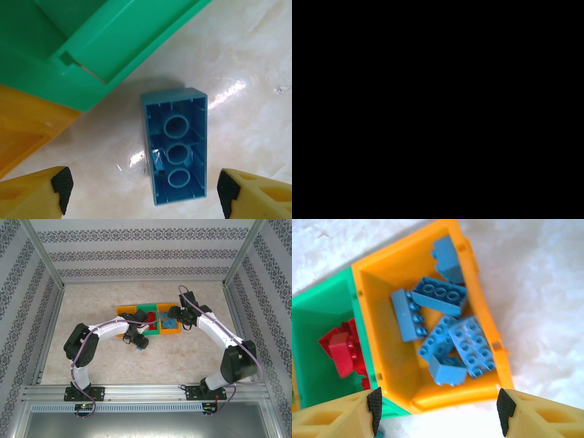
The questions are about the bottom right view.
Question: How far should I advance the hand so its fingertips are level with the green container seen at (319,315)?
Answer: Approximately 16.8 cm.

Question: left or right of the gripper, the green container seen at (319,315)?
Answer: Left, as far as I can tell.

